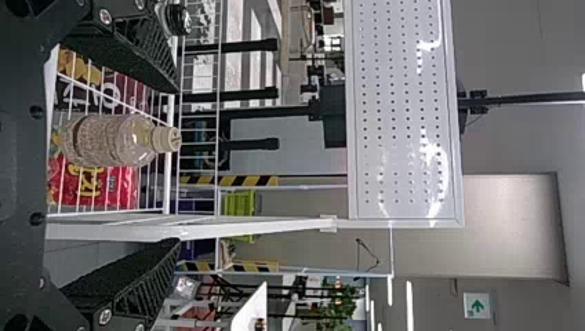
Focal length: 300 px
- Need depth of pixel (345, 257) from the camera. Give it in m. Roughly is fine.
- 2.1 metres
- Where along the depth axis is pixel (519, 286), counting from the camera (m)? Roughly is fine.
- 2.3 metres
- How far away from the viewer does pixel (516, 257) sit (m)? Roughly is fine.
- 1.9 metres
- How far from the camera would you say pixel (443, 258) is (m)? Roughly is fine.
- 2.0 metres
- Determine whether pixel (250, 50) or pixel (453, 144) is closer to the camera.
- pixel (453, 144)
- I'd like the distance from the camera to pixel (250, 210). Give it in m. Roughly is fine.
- 1.9 metres
